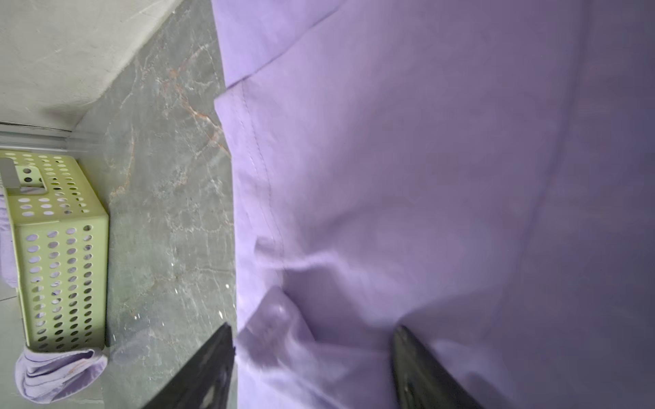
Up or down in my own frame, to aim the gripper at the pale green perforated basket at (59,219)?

Move the gripper down.

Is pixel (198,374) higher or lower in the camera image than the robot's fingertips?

Pixel (198,374) is lower in the camera image.

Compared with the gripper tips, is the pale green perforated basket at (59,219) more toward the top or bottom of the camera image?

The pale green perforated basket at (59,219) is nearer the top of the camera image than the gripper tips.

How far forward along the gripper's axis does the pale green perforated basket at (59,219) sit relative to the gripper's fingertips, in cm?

Roughly 17.9 cm ahead of the tips.

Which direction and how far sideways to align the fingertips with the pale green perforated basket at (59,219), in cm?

Best guess: 30.0 cm left.

